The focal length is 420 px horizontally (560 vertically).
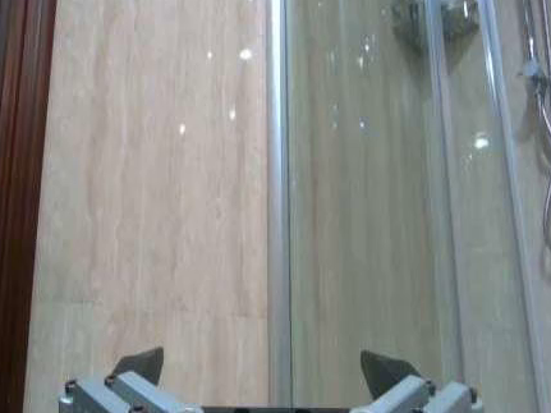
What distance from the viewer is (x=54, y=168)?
2.073 ft

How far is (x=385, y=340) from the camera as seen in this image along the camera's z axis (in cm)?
75.1

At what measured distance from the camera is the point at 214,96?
2.940 feet

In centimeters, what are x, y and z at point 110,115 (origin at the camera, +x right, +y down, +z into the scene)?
(-29.0, -12.1, 71.5)

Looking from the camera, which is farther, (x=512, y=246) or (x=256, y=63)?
(x=256, y=63)

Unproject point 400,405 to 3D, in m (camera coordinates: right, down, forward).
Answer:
(0.041, 0.049, 0.136)

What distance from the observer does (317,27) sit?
0.991 meters

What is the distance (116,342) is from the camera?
662 millimetres

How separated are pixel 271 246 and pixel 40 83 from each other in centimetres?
52.1

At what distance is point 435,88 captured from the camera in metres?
0.758

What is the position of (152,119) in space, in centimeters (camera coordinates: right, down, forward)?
(-23.2, -12.5, 77.6)

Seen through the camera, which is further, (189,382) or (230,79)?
(230,79)

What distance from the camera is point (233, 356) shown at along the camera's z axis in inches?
32.51

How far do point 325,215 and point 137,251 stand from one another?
392 mm

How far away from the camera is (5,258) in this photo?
0.553 meters

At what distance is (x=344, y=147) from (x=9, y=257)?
630 millimetres

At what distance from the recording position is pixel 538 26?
1.449 meters

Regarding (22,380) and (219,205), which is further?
(219,205)

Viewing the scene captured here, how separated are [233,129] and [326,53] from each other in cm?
25.0

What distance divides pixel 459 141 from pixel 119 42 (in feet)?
2.020

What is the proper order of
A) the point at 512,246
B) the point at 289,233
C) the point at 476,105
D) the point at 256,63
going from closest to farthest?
the point at 512,246
the point at 476,105
the point at 289,233
the point at 256,63

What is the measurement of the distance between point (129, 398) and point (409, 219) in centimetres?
68.2

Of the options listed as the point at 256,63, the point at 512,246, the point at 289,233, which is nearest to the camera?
the point at 512,246
